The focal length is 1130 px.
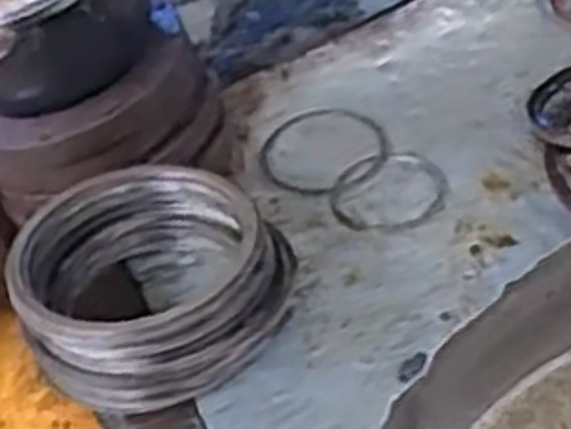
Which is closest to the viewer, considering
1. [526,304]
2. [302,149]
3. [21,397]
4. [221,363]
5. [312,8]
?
[526,304]

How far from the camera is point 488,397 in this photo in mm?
565

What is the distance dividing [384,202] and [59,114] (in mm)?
316

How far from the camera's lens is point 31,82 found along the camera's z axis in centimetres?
106.0

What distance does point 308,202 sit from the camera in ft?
3.639

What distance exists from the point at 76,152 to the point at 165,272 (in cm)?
13.8

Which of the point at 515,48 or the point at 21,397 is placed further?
the point at 515,48

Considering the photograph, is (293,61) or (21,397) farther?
(293,61)

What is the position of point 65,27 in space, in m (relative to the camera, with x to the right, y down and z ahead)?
(-0.193, -0.165, 1.013)

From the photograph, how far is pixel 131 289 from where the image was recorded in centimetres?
106.7

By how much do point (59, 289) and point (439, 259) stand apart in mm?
347

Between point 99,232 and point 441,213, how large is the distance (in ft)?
1.055

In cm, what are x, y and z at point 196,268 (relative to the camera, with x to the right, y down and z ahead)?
(-8.4, 5.1, 108.3)

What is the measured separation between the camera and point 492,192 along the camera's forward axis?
1.099m

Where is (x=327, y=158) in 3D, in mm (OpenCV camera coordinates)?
(43, -58, 1163)

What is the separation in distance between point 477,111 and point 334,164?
16.4cm

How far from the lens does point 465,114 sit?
3.859 feet

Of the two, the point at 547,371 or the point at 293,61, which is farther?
the point at 293,61

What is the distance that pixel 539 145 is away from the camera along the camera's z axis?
1077 millimetres

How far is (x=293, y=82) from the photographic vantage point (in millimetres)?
1241

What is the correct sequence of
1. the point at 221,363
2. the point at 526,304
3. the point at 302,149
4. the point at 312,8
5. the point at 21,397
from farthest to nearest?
the point at 312,8, the point at 302,149, the point at 21,397, the point at 221,363, the point at 526,304

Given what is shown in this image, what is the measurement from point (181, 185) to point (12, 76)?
180mm

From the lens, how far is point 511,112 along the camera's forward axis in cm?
116.4
